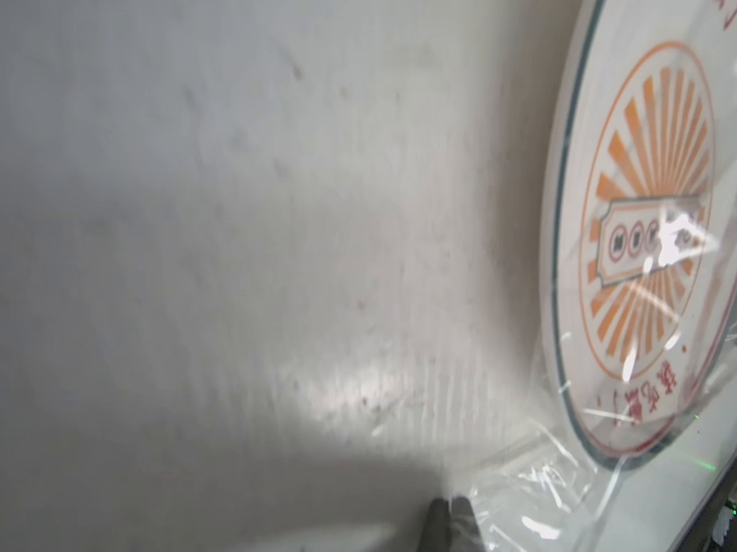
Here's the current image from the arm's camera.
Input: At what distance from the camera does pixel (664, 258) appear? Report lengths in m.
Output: 0.122 metres
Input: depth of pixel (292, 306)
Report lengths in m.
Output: 0.059 metres
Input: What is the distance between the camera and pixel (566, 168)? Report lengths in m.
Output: 0.074 metres
